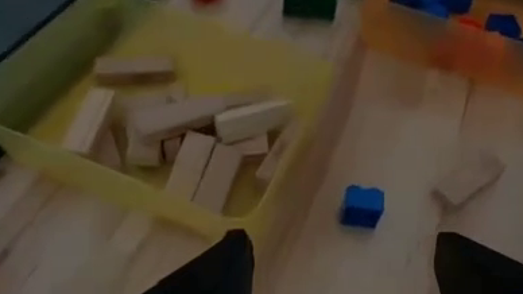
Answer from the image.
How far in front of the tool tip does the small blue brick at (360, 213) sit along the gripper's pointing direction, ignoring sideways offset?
About 23.3 cm, forward only.
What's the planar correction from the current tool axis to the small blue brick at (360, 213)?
To center the small blue brick at (360, 213) on the tool axis, the gripper moves 2.9 cm right and 9.4 cm down.
